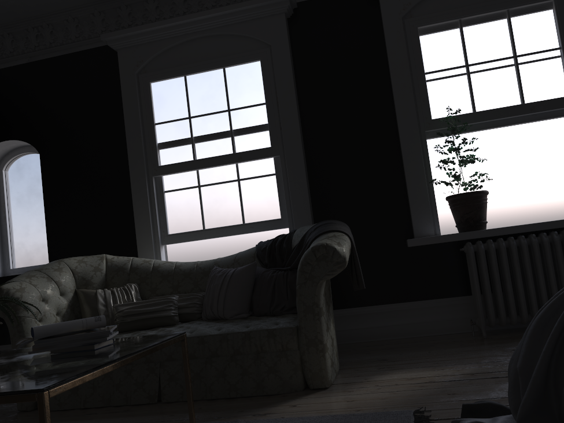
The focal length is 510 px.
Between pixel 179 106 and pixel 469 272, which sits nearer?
pixel 469 272

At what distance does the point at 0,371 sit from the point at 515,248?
3868mm

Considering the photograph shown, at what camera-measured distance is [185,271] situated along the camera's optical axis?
15.2ft

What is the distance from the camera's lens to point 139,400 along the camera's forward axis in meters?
3.51

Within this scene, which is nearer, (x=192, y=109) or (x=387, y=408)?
(x=387, y=408)

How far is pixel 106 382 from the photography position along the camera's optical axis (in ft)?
11.9

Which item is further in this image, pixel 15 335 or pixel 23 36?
pixel 23 36

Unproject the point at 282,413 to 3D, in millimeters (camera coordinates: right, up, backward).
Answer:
(3, -1146, -2896)

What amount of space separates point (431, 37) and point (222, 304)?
10.4 ft

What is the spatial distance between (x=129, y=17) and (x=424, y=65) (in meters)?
3.19

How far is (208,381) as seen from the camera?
3.44 meters

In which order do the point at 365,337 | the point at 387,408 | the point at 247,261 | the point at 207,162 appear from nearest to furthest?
the point at 387,408, the point at 247,261, the point at 365,337, the point at 207,162

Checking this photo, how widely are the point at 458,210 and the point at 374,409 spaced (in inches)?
93.0

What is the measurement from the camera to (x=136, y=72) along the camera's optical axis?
17.9 ft

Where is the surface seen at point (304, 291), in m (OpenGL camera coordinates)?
(0.15, -0.53, -3.38)

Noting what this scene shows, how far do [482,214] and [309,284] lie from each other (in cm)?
201

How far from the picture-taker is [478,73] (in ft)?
15.7

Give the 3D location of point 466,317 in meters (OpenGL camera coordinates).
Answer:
(1.70, -0.98, -4.70)

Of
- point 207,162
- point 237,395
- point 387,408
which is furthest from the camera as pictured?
point 207,162

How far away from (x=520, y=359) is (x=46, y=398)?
184 cm

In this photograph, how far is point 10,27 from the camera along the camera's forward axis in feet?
19.2

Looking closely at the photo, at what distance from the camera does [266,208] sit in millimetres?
5166

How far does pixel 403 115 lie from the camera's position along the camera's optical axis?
4.84m
